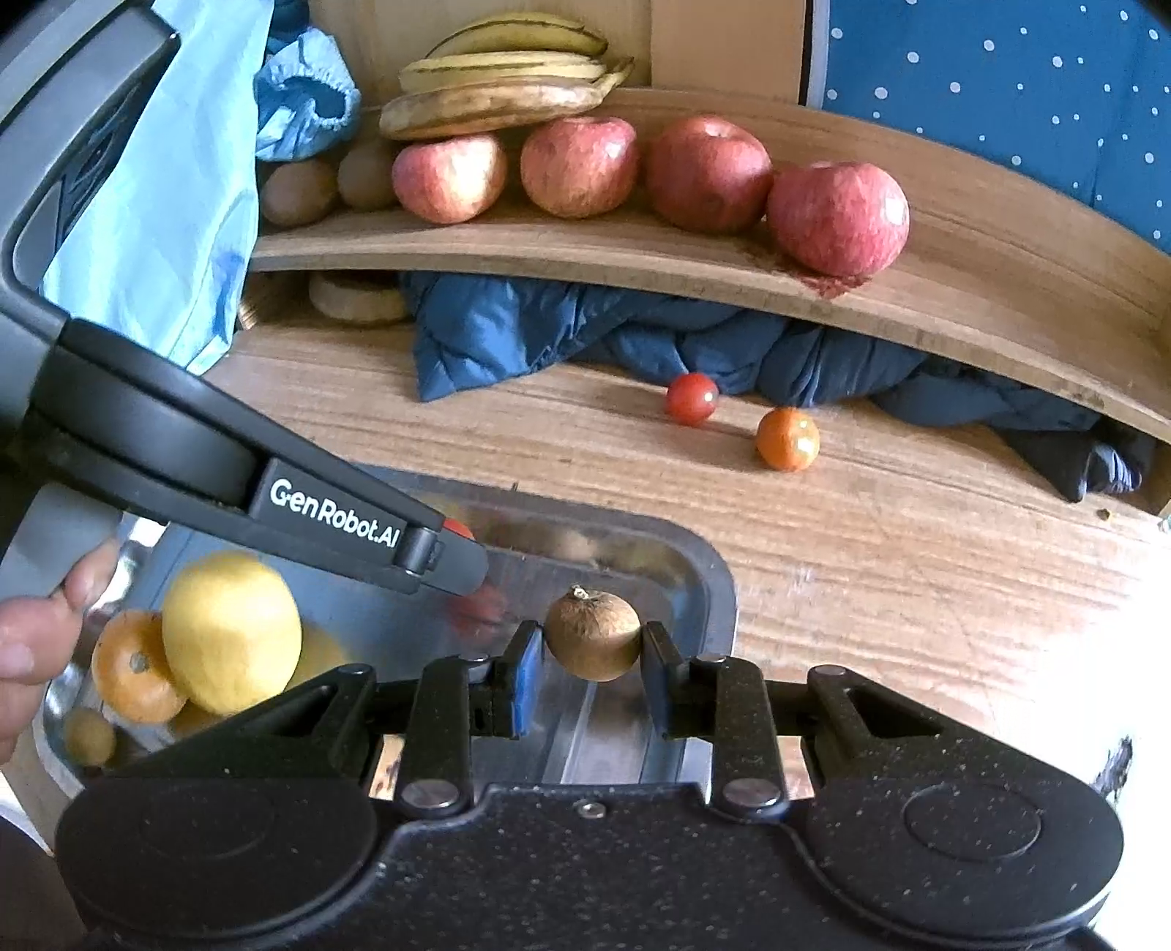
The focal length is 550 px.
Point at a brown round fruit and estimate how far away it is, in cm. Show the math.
Position in the image: (592, 635)
Opposite edges: (581, 679), (603, 592)
Span in pixels = √((603 - 581)² + (679 - 592)²) = 90 px
Real span ≈ 2.4 cm
Distance = focal length × real span / span in pixels = 550 × 2.4 / 90 = 14.7 cm
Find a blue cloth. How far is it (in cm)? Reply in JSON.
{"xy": [512, 328], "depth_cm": 28.7}
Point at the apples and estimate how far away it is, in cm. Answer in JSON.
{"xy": [449, 177], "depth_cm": 25.0}
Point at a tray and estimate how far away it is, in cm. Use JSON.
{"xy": [712, 586], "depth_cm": 19.6}
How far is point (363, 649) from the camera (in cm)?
19.8
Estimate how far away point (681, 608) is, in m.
0.202
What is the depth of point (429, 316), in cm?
28.9
